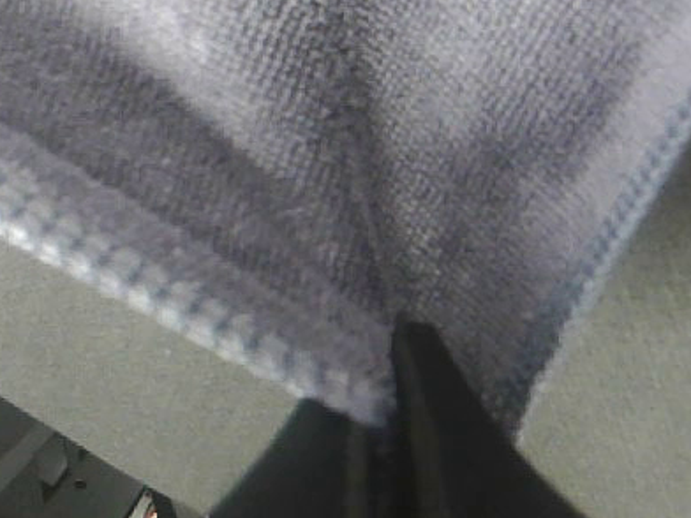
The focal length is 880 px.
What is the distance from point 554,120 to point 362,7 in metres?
0.034

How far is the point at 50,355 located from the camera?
235 millimetres

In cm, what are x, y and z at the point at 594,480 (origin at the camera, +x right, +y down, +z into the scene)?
(5.4, 4.7, 19.5)

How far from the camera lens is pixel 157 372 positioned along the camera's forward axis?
0.224 m

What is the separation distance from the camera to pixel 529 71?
0.130 m

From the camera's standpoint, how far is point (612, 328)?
0.164m

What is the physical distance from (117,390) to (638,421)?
0.427 feet

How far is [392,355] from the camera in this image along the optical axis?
0.109 m

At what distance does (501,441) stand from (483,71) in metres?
0.064

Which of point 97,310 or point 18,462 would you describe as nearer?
point 97,310

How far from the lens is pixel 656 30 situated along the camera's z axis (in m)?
0.122

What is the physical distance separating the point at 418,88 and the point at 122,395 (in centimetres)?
13.6

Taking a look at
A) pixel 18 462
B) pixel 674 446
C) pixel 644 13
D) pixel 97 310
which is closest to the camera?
pixel 644 13

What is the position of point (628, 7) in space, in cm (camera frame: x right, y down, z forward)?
(4.1, -3.6, 12.3)

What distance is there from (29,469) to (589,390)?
0.406m

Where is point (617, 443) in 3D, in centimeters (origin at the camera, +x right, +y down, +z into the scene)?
(5.6, 3.7, 18.4)

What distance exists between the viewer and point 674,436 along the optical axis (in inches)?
7.00

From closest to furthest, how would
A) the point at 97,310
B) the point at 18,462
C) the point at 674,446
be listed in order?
1. the point at 674,446
2. the point at 97,310
3. the point at 18,462

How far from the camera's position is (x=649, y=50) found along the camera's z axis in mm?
123

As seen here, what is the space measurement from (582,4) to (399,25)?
0.028 m

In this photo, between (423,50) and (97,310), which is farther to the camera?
(97,310)

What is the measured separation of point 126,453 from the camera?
0.255 m
